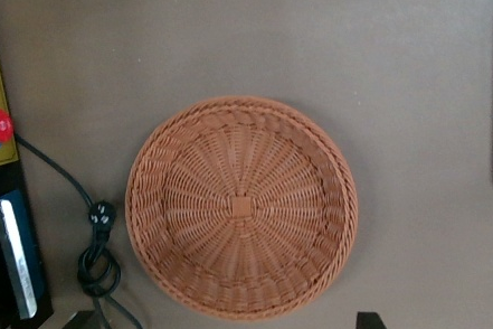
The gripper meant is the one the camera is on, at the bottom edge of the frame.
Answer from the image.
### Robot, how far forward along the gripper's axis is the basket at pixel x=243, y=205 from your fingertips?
421 mm

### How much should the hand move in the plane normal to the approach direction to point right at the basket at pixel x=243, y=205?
Left: 15 mm, down: 55 mm

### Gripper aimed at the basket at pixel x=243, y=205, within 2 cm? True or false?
False

